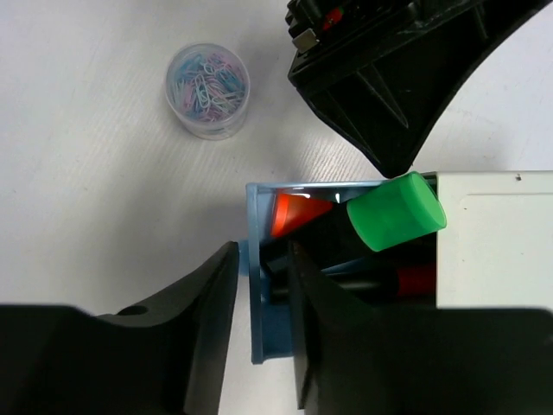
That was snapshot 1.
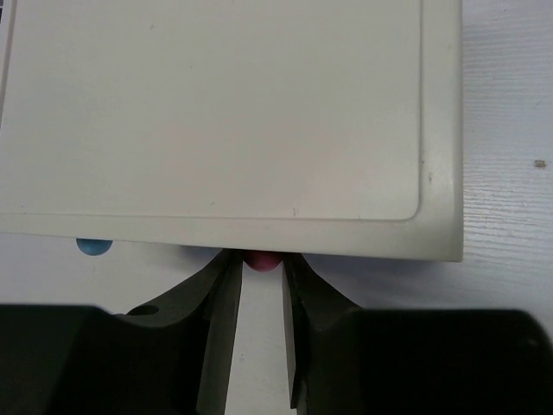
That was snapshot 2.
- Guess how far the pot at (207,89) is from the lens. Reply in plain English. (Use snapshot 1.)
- Around 24.1 cm.
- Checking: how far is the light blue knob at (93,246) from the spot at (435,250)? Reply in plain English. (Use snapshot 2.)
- Around 17.8 cm.
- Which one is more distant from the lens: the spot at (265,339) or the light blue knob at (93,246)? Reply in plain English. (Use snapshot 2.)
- The spot at (265,339) is farther.
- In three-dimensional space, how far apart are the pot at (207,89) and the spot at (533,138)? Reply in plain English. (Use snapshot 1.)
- About 30.5 cm, straight-line.
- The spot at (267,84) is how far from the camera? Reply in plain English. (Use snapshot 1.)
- 28.9 cm.
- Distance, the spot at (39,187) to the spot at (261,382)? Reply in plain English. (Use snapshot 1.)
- Close to 24.7 cm.
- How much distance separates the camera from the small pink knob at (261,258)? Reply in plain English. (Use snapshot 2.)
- Looks like 14.3 cm.
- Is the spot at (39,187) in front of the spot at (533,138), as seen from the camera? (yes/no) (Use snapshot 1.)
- yes
